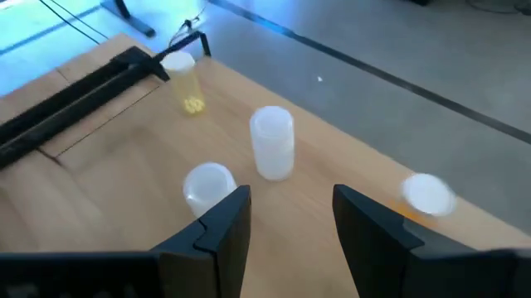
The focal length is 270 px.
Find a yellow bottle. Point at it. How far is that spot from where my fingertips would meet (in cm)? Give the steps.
Where the fingertips would meet: pixel (296, 195), depth ≈ 10.9 cm
Yellow bottle: pixel (177, 62), depth ≈ 23.3 cm
Ahead = object depth - fingertip depth = 23.3 - 10.9 = 12.4 cm
Right of the fingertips ≈ -9.1 cm
Down from the fingertips ≈ -9.4 cm
Straight-line distance = sqrt(ahead^2 + right^2 + down^2) = sqrt(12.4^2 + (-9.1)^2 + (-9.4)^2) = 18.0 cm
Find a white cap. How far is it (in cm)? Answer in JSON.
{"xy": [428, 194], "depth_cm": 15.4}
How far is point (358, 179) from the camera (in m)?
0.230
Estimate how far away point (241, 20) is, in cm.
220.5
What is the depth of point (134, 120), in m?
0.274
